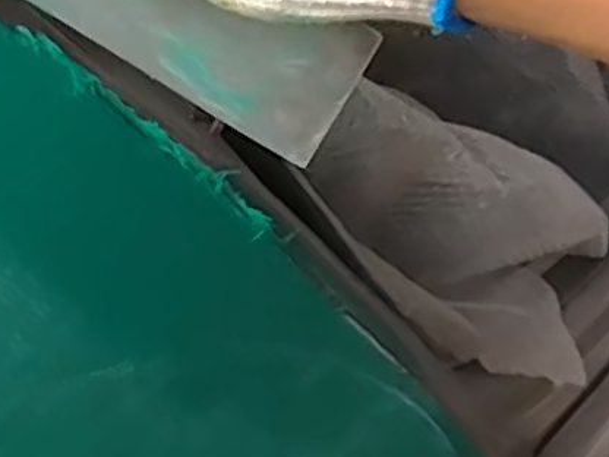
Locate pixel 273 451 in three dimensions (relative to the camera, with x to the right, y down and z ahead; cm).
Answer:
(-1.6, 11.6, 46.1)

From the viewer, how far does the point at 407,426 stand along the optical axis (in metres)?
0.552

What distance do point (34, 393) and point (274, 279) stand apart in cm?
13.2

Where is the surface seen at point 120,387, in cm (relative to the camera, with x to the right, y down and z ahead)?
(-7.6, 6.6, 37.3)

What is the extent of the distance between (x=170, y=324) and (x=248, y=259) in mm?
52

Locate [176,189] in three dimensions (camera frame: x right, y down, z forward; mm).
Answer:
(-56, -18, 393)

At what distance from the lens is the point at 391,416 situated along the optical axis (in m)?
0.535

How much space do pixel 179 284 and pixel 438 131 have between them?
42.7 cm

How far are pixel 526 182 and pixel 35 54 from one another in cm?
61.7

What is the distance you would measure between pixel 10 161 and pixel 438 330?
0.556 m

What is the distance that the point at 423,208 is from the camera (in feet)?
2.654

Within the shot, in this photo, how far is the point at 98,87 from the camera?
0.367 metres

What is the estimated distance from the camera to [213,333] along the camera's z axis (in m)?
0.407

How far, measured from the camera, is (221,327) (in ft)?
1.346

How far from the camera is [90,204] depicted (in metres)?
0.363

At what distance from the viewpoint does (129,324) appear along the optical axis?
0.374 meters

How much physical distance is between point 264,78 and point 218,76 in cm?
1.9

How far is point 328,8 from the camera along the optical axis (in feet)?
0.814
